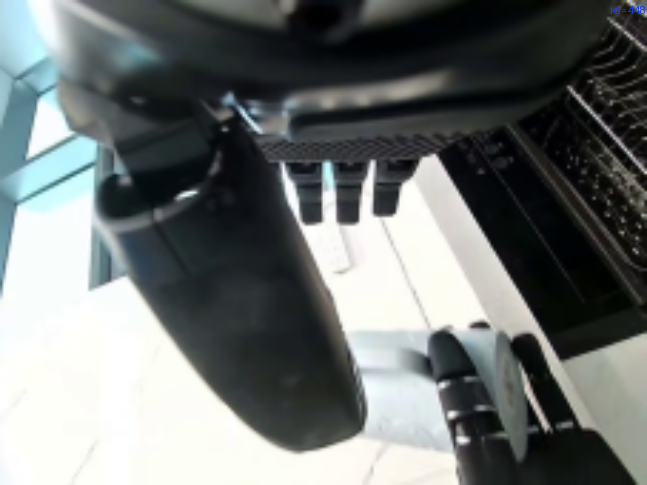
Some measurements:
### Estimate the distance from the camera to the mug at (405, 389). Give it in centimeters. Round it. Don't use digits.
Eighteen centimetres.

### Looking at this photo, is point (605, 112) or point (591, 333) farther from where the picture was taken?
Point (605, 112).

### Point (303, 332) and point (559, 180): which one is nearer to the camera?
Point (303, 332).

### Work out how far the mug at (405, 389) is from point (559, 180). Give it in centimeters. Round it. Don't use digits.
Thirty-five centimetres.

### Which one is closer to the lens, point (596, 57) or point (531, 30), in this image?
Point (531, 30).

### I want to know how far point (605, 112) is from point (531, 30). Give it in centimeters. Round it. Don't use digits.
Fifty-one centimetres.

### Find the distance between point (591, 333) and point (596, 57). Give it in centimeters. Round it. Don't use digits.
Thirty-nine centimetres.

